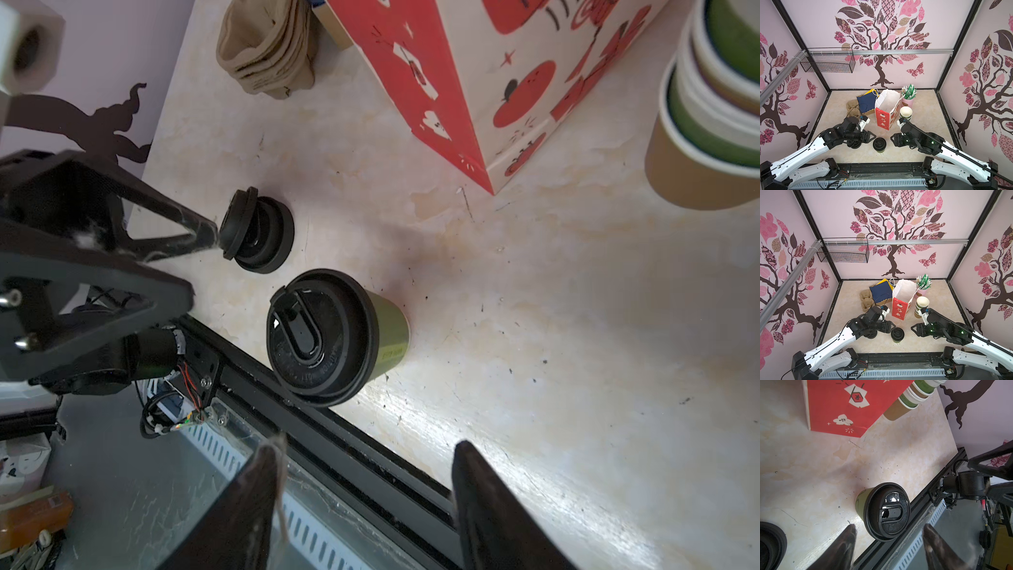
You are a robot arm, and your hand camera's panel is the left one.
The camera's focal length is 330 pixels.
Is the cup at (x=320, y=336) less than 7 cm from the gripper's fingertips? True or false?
False.
